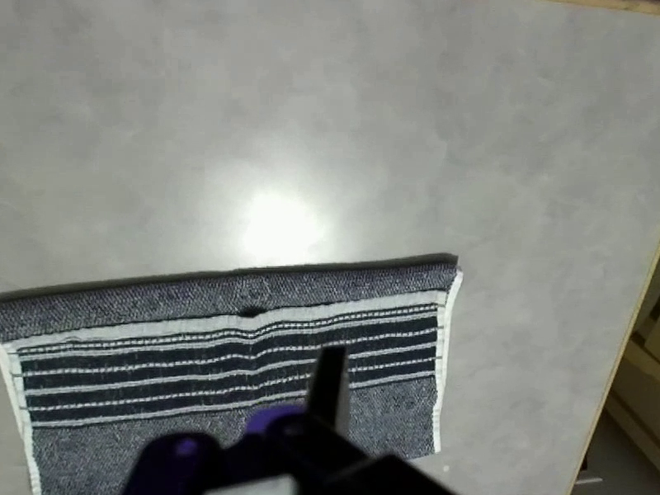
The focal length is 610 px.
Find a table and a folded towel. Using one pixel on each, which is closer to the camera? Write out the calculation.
Table: at (90, 166), depth: about 46.6 cm
Folded towel: at (213, 370), depth: about 57.4 cm
Depths: 46.6 < 57.4
Closer to the camera: table
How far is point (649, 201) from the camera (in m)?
0.646
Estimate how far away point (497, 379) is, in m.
0.715
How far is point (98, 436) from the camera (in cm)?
57.5
